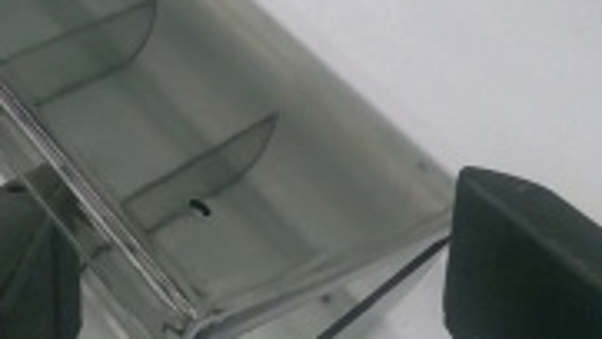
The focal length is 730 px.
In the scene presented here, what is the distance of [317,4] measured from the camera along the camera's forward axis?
29.4 cm

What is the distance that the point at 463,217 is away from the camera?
9.8 cm

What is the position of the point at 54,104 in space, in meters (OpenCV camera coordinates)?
(-0.078, -0.021, 0.222)

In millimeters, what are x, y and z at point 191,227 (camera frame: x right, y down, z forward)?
(-32, 17, 209)

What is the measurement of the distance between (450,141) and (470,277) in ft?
0.57

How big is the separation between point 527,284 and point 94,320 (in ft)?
0.42

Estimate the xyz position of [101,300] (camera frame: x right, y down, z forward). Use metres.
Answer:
(-0.053, 0.035, 0.187)

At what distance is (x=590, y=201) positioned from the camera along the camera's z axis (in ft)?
0.88

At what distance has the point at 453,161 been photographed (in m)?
0.26

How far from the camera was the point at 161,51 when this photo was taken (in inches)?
9.36

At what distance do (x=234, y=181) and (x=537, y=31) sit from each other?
6.59 inches

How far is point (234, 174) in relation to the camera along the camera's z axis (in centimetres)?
21.9

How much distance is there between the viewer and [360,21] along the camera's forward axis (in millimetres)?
295

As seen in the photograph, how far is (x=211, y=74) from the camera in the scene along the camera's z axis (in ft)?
0.76

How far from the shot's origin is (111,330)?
0.604ft

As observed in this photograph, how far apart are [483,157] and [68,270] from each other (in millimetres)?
201

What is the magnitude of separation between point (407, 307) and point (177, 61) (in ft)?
0.35
